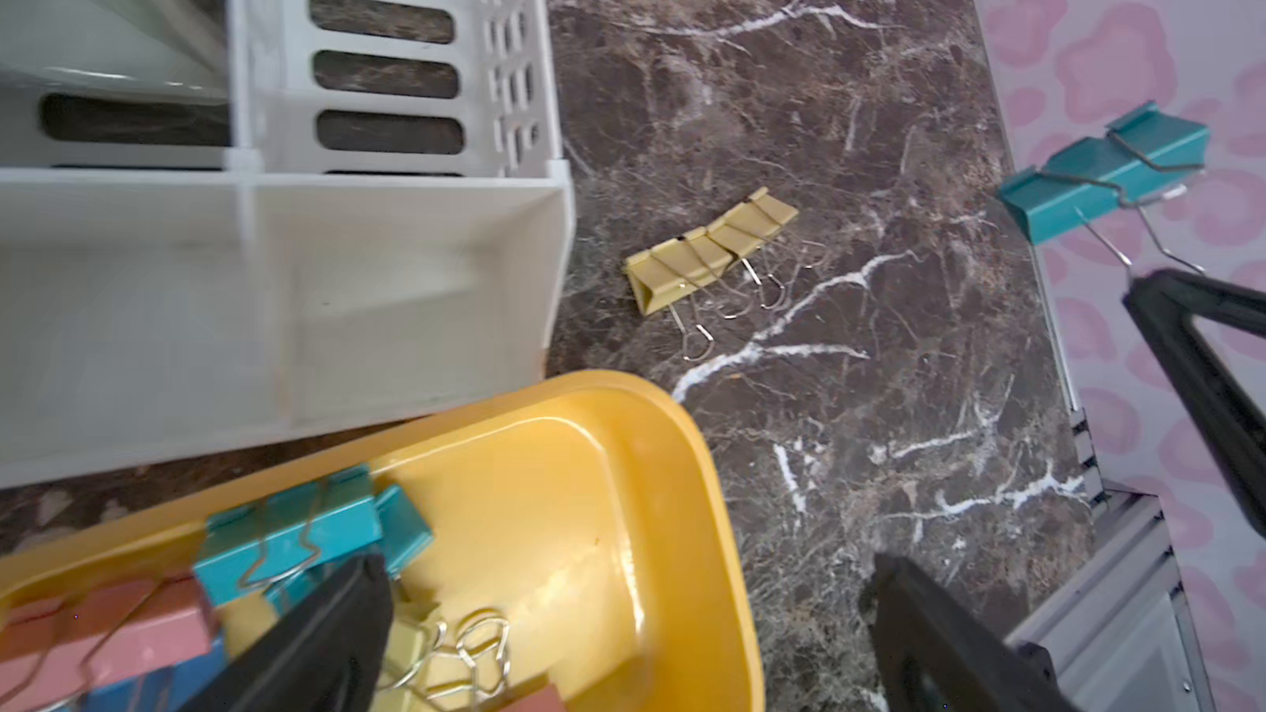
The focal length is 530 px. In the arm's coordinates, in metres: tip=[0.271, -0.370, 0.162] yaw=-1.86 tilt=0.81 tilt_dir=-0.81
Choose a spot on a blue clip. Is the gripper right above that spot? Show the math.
Blue clip: at (1108, 173)
Going straight down, the gripper lands at: (469, 484)
Offset right in the picture ≈ 0.161 m
Offset up in the picture ≈ 0.096 m
Picture right, in the arm's axes = (cos(yaw), sin(yaw)) = (cos(-1.86), sin(-1.86)) = (-0.285, -0.958)
Picture up, in the arm's axes = (-sin(yaw), cos(yaw)) = (0.958, -0.285)
Move = offset right · picture right + offset up · picture up = 0.161 · (-0.285, -0.958) + 0.096 · (0.958, -0.285) = (0.046, -0.182) m
Goal = tip + move = (0.271, -0.370) + (0.046, -0.182) = (0.317, -0.552) m
Length of the move = √(0.046² + (-0.182)²) = 0.188 m
Lined up (within 0.02 m)? 0.188 ≥ 0.02, so no
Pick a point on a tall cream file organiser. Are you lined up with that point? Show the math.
Tall cream file organiser: at (130, 311)
Going straight down, the gripper lands at: (469, 484)
Offset right in the picture ≈ -0.109 m
Offset up in the picture ≈ 0.056 m
Picture right, in the arm's axes = (cos(yaw), sin(yaw)) = (cos(-1.86), sin(-1.86)) = (-0.285, -0.958)
Picture up, in the arm's axes = (-sin(yaw), cos(yaw)) = (0.958, -0.285)
Move = offset right · picture right + offset up · picture up = -0.109 · (-0.285, -0.958) + 0.056 · (0.958, -0.285) = (0.085, 0.088) m
Goal = tip + move = (0.271, -0.370) + (0.085, 0.088) = (0.356, -0.282) m
Length of the move = √(0.085² + 0.088²) = 0.122 m
Lined up (within 0.02 m)? 0.122 ≥ 0.02, so no
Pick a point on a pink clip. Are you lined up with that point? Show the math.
Pink clip: at (140, 625)
Going straight down, the gripper lands at: (469, 484)
Offset right in the picture ≈ -0.096 m
Offset up in the picture ≈ -0.029 m
Picture right, in the arm's axes = (cos(yaw), sin(yaw)) = (cos(-1.86), sin(-1.86)) = (-0.285, -0.958)
Picture up, in the arm's axes = (-sin(yaw), cos(yaw)) = (0.958, -0.285)
Move = offset right · picture right + offset up · picture up = -0.096 · (-0.285, -0.958) + (-0.029) · (0.958, -0.285) = (0.000, 0.100) m
Goal = tip + move = (0.271, -0.370) + (0.000, 0.100) = (0.271, -0.270) m
Length of the move = √(0.000² + 0.100²) = 0.100 m
Lined up (within 0.02 m)? 0.100 ≥ 0.02, so no
